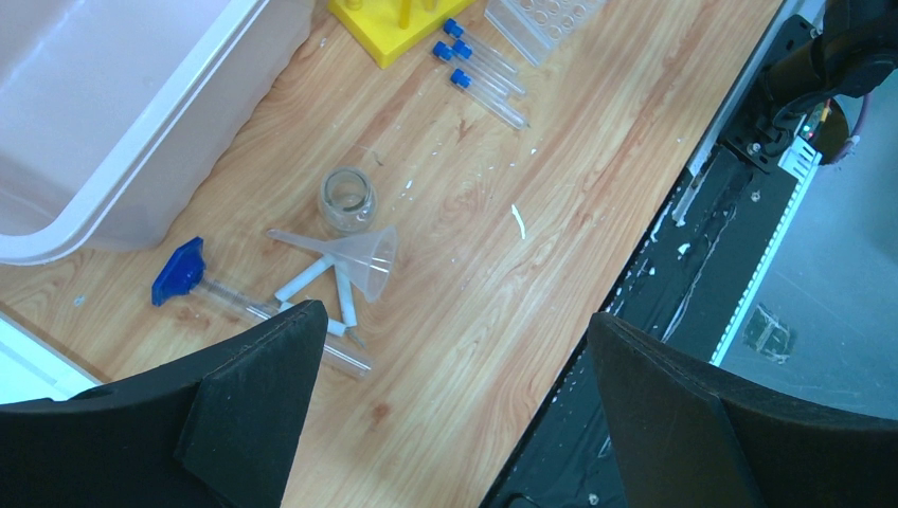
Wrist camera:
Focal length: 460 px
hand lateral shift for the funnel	7.8 centimeters to the left
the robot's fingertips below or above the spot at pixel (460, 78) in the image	below
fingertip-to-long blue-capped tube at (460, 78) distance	33.4 centimeters
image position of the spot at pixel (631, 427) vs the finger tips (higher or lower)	lower
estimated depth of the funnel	36.9 centimeters
